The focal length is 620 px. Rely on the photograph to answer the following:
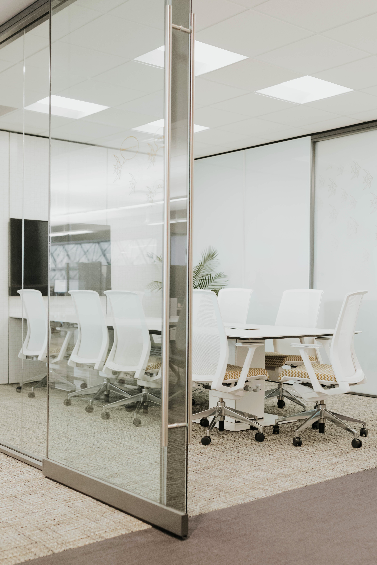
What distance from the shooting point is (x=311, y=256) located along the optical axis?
7207mm

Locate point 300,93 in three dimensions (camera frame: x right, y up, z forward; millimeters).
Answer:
(1078, 1813, 5951)

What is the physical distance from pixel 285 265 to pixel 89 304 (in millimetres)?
4540

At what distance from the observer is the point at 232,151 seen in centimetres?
827

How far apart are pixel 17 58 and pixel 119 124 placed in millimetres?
1569

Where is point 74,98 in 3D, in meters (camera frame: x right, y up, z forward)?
(-0.62, 1.00, 3.41)

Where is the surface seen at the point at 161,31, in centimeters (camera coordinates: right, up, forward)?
(-12, 115, 287)

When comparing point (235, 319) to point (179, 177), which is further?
point (235, 319)

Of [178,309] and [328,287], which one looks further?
[328,287]

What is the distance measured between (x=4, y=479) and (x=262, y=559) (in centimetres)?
173

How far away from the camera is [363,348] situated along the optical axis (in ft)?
21.7

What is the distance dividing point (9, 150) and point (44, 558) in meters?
2.78

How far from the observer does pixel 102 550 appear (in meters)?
2.51

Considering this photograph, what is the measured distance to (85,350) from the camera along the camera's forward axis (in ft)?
11.0

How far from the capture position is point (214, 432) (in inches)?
190

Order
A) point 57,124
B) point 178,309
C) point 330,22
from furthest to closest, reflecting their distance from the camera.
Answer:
point 330,22
point 57,124
point 178,309

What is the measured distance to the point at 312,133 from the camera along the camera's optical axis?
23.8 feet

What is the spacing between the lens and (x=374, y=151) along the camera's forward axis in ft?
21.9

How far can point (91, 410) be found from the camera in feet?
10.6

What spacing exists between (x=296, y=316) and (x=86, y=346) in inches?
122

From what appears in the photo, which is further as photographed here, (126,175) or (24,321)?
(24,321)

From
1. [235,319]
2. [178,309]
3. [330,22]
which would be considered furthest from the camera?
[235,319]

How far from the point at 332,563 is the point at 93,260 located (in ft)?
6.10
